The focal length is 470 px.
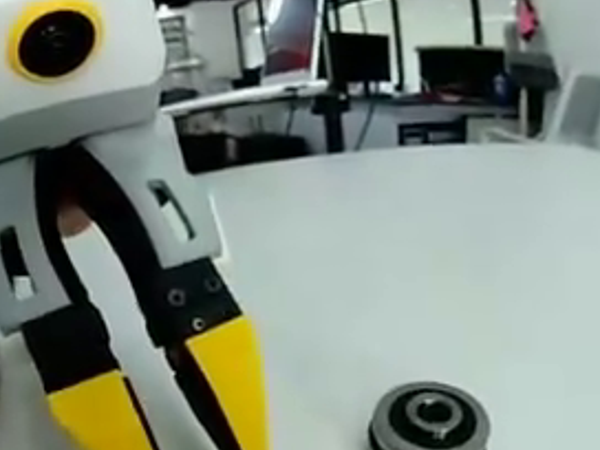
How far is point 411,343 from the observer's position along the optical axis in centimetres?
22.2

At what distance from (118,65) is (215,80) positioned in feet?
14.906

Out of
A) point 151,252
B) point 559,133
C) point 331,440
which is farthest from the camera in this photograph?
point 559,133

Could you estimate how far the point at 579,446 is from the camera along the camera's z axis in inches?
5.80

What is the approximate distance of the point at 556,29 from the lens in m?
2.015

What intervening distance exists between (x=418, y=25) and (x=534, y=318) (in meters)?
3.891

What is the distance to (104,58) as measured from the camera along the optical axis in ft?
0.380

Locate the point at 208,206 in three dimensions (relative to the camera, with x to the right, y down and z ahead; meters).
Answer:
(-0.029, -0.006, 0.148)

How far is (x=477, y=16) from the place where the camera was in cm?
306.4

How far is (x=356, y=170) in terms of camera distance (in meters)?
0.597

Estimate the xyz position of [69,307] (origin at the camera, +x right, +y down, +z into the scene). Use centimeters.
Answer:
(-6.2, 2.1, 11.3)

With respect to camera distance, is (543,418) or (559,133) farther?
(559,133)

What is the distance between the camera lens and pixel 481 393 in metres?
0.183

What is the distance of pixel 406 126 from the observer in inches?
82.54

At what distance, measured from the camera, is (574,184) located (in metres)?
0.573

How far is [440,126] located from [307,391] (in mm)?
2125

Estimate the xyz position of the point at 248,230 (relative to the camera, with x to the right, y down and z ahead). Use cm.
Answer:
(-4.3, 0.5, 38.6)

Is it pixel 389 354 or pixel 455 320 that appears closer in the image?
pixel 389 354

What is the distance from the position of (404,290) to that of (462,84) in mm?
2890

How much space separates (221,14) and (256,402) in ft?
15.756

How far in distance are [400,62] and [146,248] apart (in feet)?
13.243

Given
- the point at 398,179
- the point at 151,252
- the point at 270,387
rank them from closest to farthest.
the point at 151,252
the point at 270,387
the point at 398,179

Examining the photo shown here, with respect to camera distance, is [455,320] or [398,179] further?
[398,179]
